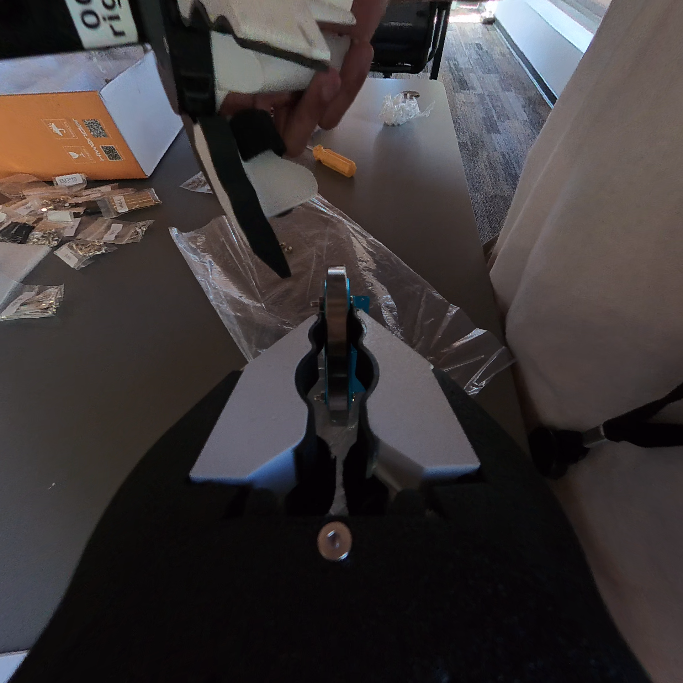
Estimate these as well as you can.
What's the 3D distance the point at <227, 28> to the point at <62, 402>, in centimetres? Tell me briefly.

Measured in 3D, the distance from the point at <227, 28> to the point at <62, 402> is 24.6 cm.

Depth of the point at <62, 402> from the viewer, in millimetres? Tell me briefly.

Looking through the camera, the point at <62, 402> is about 206 mm away.

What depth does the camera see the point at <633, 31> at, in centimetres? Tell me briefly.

The range from the camera to the point at <633, 31> is 13.7 cm.

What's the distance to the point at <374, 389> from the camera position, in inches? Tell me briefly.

The point at <374, 389> lies at roughly 3.5 in from the camera.

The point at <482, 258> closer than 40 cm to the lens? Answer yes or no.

Yes.

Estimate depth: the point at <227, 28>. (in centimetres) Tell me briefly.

From the lens, the point at <227, 28> is about 9.4 cm away.

